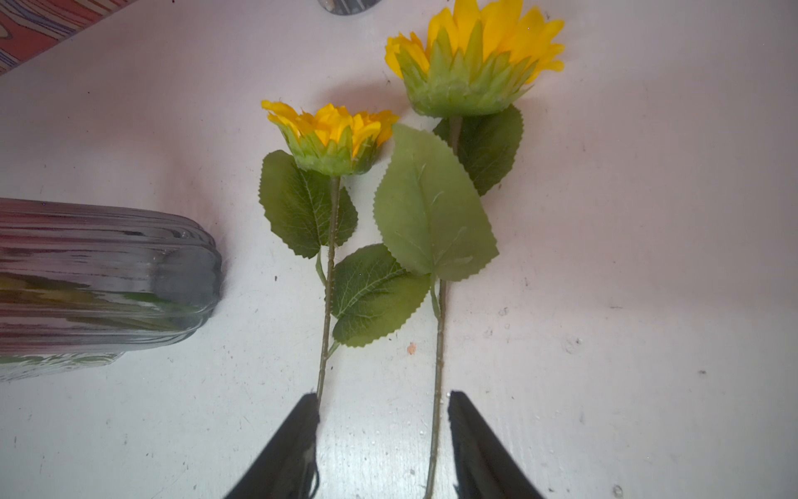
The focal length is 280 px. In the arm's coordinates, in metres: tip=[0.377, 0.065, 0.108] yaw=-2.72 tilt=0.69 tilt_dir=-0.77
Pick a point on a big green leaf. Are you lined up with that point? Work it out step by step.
Big green leaf: pixel (378, 295)
Spot straight below the gripper: (429, 355)
Offset right in the image ≈ -0.028 m
Offset up in the image ≈ 0.036 m
Image right, in the arm's axes = (cos(yaw), sin(yaw)) = (cos(-2.72), sin(-2.72)) = (-0.912, -0.409)
Image up, in the arm's axes = (-sin(yaw), cos(yaw)) = (0.409, -0.912)
Move = offset right * image right + offset up * image up = -0.028 * (-0.912, -0.409) + 0.036 * (0.409, -0.912) = (0.040, -0.021) m
Target = tip + move = (0.377, 0.065) + (0.040, -0.021) = (0.417, 0.044) m
Length of the move = sqrt(0.040^2 + (-0.021)^2) = 0.045 m
Lined up (within 0.02 m)? 0.045 >= 0.02, so no
